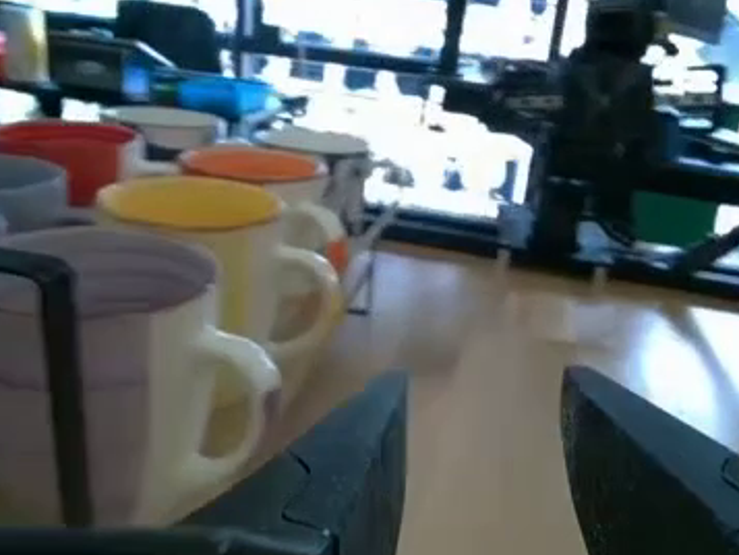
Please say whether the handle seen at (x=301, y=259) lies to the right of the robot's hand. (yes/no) No
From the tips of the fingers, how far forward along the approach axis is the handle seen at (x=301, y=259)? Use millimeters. Roughly 206 millimeters ahead of the tips.
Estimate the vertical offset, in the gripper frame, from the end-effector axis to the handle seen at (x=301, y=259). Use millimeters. Move 47 millimeters down.
